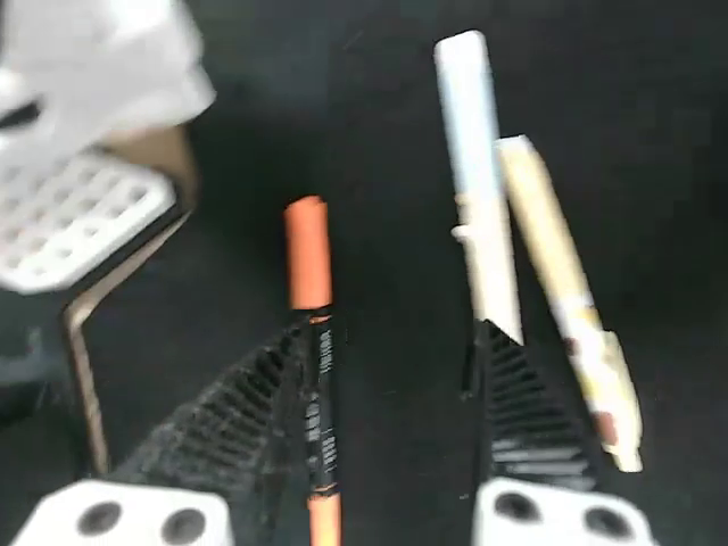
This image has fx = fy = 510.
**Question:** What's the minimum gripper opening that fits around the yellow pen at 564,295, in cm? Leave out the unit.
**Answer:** 1.9

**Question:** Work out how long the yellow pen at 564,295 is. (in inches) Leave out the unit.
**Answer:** 6.0

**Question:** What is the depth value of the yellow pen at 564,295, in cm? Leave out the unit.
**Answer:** 21.1

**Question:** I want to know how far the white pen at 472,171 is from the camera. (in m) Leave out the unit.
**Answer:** 0.212

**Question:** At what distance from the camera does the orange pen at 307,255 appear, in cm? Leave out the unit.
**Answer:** 19.6

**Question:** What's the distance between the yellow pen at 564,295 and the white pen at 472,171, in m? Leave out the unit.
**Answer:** 0.063

